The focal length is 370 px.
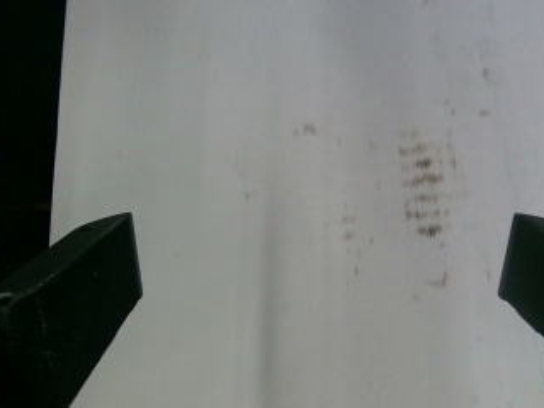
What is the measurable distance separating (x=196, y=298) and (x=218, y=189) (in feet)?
0.225

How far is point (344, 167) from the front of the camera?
243 mm

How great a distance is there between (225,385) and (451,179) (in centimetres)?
19.5

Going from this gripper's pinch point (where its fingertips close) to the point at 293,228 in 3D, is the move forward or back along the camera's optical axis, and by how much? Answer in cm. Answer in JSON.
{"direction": "forward", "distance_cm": 12.3}

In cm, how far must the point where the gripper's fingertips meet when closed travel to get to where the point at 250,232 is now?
12.5

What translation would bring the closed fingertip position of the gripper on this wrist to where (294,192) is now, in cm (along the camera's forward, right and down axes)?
(12.7, 0.2, -1.4)

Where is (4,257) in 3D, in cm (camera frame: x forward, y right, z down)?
(31.1, -22.1, 4.4)

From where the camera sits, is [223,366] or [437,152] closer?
[223,366]

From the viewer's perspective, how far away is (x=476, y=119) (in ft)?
0.831

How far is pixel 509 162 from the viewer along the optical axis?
0.816 ft

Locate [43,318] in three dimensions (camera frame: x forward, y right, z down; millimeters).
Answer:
(61, -37, 19)

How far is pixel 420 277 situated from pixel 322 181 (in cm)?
8.8

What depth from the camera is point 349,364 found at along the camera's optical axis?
8.72 inches

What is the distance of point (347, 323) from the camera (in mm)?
226

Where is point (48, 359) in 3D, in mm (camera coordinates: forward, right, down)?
(62, -37, 26)

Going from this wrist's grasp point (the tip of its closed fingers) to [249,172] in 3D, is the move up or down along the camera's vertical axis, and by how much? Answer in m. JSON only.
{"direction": "up", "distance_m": 0.027}

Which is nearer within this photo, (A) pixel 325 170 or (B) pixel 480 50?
(A) pixel 325 170

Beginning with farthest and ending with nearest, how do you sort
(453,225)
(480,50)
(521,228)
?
(480,50) → (453,225) → (521,228)

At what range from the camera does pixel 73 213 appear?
23.2cm

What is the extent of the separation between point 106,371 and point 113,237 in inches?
6.79

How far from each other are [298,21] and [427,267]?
0.191m

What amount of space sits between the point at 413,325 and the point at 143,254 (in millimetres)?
173

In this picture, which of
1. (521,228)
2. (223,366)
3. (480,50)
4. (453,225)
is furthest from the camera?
(480,50)

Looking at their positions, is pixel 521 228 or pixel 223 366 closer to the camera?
pixel 521 228

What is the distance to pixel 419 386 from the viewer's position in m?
0.221

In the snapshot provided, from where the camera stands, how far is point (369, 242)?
0.772 ft

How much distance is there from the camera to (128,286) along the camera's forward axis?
8.9cm
